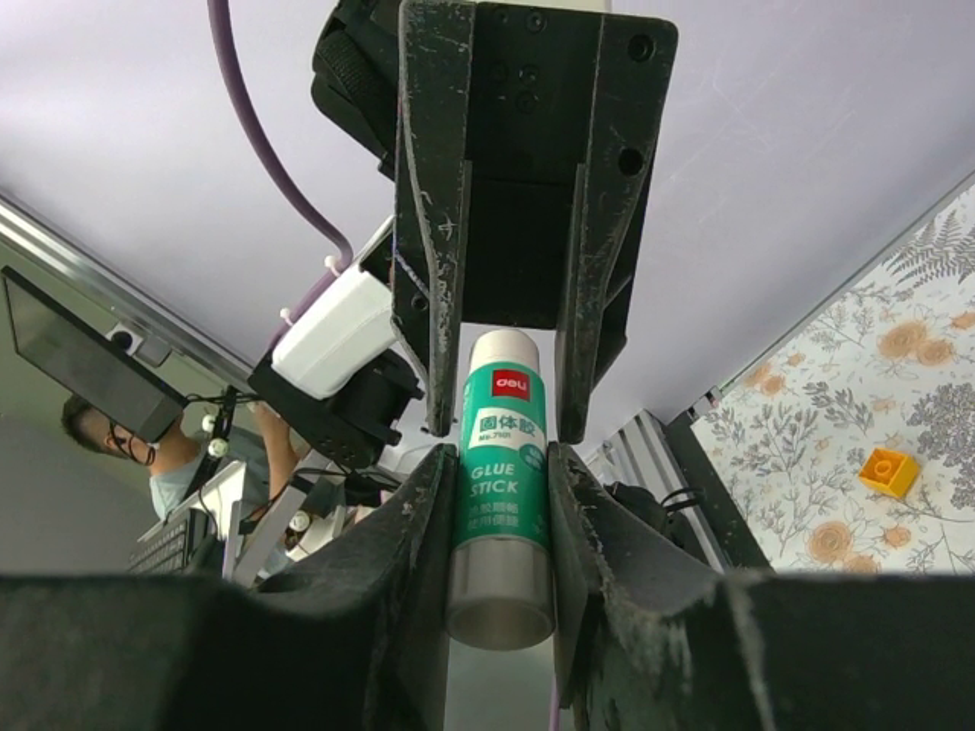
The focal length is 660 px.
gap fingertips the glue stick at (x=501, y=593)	0.044 m
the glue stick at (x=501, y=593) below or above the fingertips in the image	below
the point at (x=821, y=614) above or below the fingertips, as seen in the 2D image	below
